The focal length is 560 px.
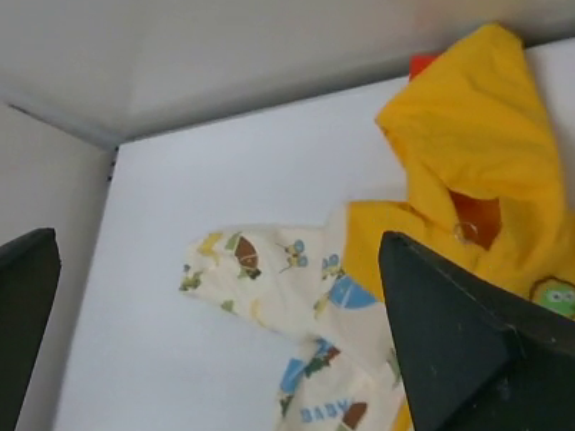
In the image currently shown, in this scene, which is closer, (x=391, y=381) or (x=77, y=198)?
(x=391, y=381)

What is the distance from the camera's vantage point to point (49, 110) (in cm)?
93.2

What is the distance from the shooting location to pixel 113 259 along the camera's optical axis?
3.030ft

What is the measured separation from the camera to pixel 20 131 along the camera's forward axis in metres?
0.91

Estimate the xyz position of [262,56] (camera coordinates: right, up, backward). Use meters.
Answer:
(-0.032, 0.201, -0.697)

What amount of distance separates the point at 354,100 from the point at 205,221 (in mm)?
276

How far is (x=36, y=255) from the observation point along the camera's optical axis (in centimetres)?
13.0

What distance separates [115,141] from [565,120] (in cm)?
75.3

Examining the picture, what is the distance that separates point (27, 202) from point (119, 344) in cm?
29.0

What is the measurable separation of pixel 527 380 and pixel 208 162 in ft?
2.66

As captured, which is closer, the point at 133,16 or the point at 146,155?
the point at 133,16

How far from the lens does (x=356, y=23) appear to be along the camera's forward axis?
607mm

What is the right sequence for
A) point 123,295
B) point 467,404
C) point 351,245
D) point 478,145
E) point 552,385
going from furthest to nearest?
point 123,295 → point 351,245 → point 478,145 → point 467,404 → point 552,385

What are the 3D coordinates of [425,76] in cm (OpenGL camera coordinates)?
(13.9, 14.1, -57.4)

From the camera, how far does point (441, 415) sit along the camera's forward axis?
0.360 ft

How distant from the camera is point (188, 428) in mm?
719

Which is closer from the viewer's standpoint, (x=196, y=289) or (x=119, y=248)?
(x=196, y=289)

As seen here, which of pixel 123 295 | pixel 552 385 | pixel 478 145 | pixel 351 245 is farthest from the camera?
pixel 123 295

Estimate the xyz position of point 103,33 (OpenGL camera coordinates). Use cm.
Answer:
(-23.3, 23.0, -67.8)

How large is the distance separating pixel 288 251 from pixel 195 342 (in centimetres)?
19.7

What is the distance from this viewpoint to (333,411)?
589 millimetres

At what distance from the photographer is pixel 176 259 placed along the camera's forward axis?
835mm

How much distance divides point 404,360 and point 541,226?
0.40 metres
